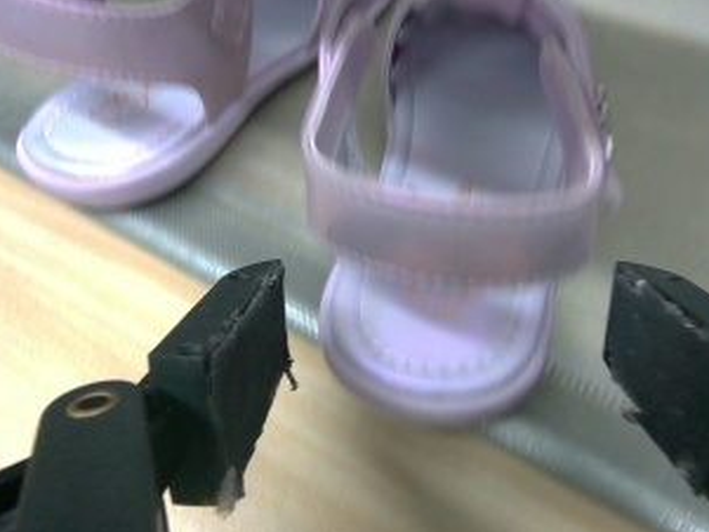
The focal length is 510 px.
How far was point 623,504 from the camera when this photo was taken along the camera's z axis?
0.110m

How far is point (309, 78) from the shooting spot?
7.83 inches

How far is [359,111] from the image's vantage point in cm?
18.7

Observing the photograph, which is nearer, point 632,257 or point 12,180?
point 632,257

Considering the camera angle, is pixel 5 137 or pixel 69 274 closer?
pixel 69 274

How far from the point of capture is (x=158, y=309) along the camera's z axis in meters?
0.154

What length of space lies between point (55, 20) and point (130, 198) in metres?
0.049

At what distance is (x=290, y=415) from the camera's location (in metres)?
0.133

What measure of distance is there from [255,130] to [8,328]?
0.316 ft

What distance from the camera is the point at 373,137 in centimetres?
18.0

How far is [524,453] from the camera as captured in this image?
0.119 m

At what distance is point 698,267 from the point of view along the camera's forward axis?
142 mm

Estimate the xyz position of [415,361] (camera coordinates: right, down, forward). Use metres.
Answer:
(0.016, 0.024, 0.130)

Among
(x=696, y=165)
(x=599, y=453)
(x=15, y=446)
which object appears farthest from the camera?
(x=696, y=165)

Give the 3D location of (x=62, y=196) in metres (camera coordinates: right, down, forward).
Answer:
(-0.083, -0.020, 0.155)

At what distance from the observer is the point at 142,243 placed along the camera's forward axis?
160 millimetres

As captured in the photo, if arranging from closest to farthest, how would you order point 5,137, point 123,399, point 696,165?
point 123,399
point 696,165
point 5,137

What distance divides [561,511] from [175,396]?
0.306ft

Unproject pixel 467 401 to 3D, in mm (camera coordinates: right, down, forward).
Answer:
(28, 33, 123)

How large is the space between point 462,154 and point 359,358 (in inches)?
2.90

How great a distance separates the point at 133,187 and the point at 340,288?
67mm
